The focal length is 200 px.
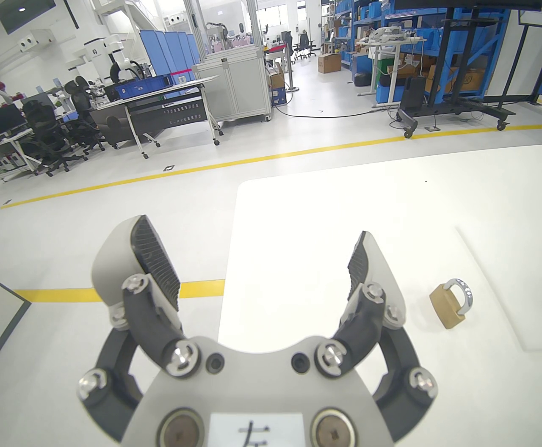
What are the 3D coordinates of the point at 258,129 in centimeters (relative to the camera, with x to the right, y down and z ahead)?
(-6.9, -132.5, 283.4)

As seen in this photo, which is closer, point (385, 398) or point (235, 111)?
point (385, 398)

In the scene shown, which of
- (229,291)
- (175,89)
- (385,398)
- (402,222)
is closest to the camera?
(385,398)

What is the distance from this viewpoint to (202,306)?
107.3cm

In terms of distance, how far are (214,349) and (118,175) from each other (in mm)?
3167

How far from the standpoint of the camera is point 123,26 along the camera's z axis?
356.1cm

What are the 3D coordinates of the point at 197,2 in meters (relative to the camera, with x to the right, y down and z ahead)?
(-0.833, -2.763, 2.322)

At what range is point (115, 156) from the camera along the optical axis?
3.135 m

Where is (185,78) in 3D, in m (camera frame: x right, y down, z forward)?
(-1.007, -1.874, 2.539)

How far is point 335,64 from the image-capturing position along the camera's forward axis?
4.889m

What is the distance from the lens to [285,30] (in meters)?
5.319

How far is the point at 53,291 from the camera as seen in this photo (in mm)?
1342

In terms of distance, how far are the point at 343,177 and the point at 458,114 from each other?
283.2 cm

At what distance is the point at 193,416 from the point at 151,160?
318.4cm

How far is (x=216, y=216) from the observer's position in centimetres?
160.4

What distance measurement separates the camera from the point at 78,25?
2.895 metres

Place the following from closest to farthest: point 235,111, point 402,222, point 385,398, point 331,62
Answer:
point 385,398
point 402,222
point 235,111
point 331,62

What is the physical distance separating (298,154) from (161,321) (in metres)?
2.240

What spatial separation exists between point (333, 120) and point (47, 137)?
14.655 feet

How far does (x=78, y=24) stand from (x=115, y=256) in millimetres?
5271

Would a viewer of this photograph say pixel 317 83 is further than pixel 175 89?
Yes

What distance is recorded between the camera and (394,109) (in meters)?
2.552

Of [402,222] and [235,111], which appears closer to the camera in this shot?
[402,222]
